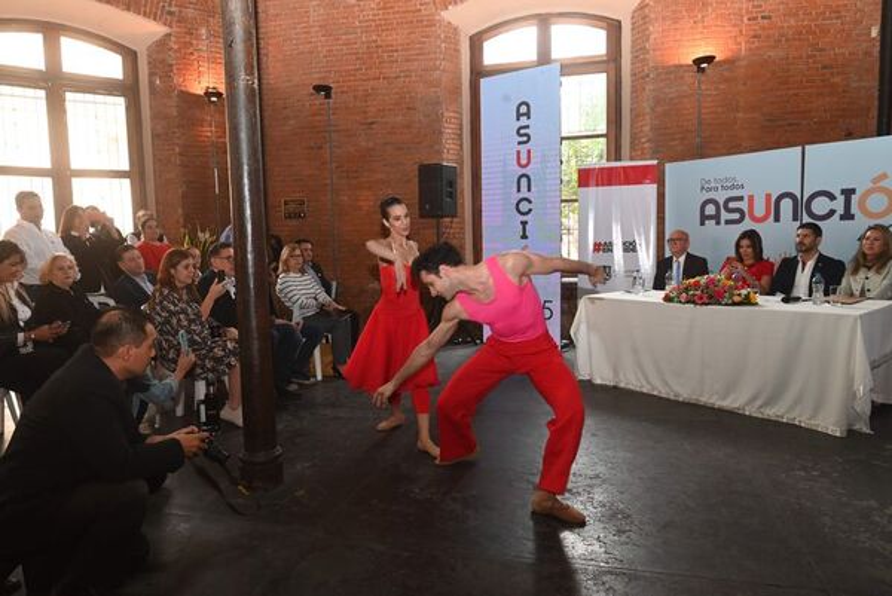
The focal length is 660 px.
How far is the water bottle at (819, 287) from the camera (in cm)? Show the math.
Edge pixels: (818, 274), (818, 304)
True span ~ 20.1 cm
Apparent span = 304 - 274 = 30 px
Depth = focal length * true span / apparent span = 660 * 20.1 / 30 = 442.2 cm
